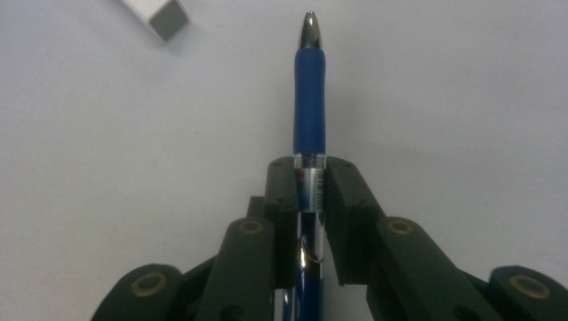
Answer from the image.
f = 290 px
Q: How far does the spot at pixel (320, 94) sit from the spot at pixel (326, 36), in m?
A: ~0.068 m
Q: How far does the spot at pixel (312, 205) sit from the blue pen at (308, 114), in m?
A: ~0.028 m
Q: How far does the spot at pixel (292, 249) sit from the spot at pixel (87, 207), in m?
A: ~0.119 m
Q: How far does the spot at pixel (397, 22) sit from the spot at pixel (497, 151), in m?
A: ~0.077 m
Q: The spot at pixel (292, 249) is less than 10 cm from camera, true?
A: Yep
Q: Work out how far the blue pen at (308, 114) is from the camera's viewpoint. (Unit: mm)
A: ~91 mm
